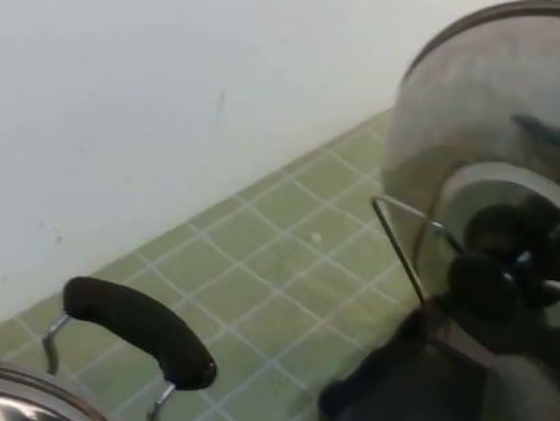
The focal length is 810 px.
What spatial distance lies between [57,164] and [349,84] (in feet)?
0.976

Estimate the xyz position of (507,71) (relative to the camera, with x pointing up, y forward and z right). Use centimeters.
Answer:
(6.5, 39.1, 10.6)

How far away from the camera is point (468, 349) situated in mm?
545

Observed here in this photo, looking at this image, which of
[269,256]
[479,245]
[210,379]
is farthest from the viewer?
[269,256]

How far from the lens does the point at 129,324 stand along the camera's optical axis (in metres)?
0.348

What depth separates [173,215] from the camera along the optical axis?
640 mm

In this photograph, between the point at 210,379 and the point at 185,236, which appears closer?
the point at 210,379

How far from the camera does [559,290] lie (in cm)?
39.3

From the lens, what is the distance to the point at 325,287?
1.955 ft

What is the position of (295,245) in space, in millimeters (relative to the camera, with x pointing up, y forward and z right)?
(-27, 635, 12)

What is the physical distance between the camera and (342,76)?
0.714 metres

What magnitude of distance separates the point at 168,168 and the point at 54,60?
0.144 meters

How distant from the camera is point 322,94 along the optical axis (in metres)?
0.705

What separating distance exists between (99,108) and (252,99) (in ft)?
0.487

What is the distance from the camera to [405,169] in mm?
456

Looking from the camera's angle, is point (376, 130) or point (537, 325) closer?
point (537, 325)

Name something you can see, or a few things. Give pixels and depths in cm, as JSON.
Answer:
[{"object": "lid", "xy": [528, 103], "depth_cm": 38.5}]

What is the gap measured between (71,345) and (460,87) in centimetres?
31.4
